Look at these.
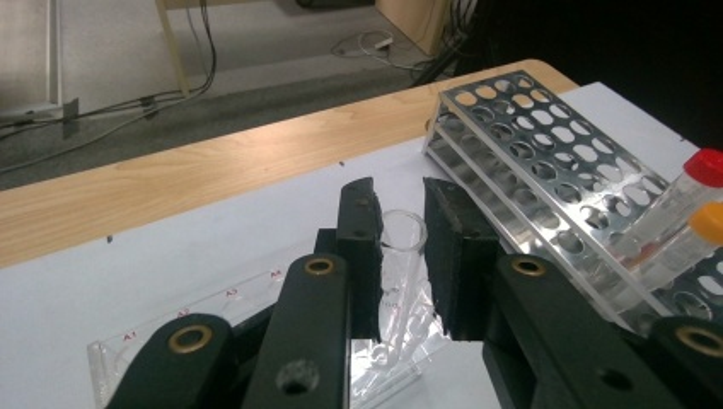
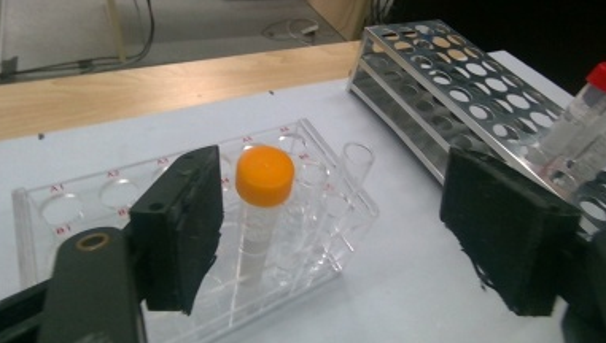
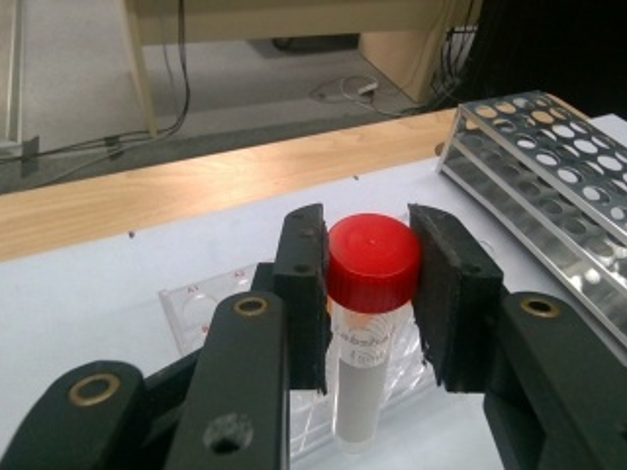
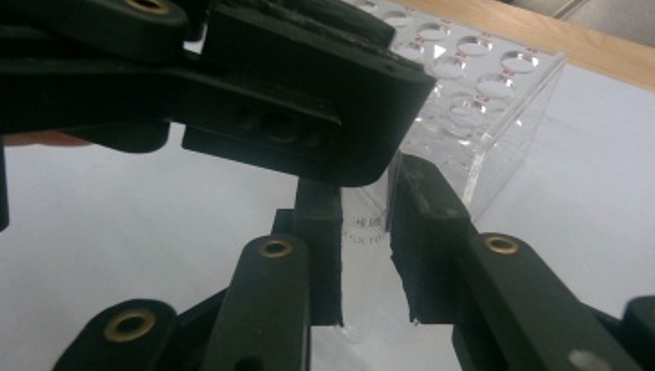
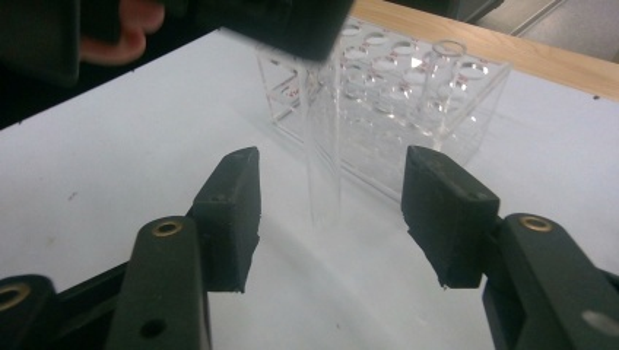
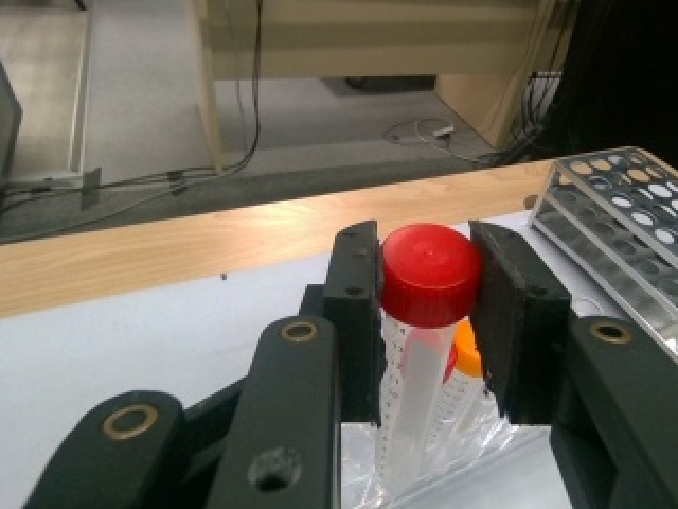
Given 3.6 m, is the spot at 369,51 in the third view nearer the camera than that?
yep
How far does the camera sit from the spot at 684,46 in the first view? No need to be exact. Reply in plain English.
Roughly 0.86 m.
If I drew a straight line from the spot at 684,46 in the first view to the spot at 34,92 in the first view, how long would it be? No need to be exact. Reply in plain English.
Just about 2.08 m.
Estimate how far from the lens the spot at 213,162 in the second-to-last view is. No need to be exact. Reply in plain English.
The camera is 0.27 m from the spot at 213,162 in the second-to-last view.
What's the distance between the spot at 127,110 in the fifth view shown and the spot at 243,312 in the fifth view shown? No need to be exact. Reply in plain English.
About 0.25 m.
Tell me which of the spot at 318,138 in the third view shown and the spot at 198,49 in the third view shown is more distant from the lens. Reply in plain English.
The spot at 198,49 in the third view shown is farther.
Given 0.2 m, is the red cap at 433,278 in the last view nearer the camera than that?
yep
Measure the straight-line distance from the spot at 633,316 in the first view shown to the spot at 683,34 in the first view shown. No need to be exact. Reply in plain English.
0.97 m or so.
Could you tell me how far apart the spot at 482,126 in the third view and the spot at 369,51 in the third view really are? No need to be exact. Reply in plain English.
My estimate is 2.07 m.
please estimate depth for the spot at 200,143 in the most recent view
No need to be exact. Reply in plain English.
The depth is 1.83 m.
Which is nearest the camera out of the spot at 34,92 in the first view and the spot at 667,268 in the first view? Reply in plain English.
The spot at 667,268 in the first view, it seems.
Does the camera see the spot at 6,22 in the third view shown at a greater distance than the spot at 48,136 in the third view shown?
yep
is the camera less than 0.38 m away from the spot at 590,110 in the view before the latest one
yep
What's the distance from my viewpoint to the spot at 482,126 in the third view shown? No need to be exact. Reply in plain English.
I'd estimate 0.35 m.
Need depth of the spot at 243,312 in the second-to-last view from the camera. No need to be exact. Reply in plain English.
About 0.18 m.
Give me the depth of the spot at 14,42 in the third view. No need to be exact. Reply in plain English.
Close to 2.03 m.
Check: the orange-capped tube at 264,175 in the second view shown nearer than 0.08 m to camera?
nope
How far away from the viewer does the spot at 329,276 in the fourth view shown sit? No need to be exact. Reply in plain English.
Estimated at 0.08 m.
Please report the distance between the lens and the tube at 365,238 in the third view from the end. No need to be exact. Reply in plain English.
0.10 m, roughly.
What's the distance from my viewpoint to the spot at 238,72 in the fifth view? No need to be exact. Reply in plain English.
Approximately 0.35 m.
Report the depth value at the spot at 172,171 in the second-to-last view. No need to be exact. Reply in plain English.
Roughly 0.26 m from the viewpoint.
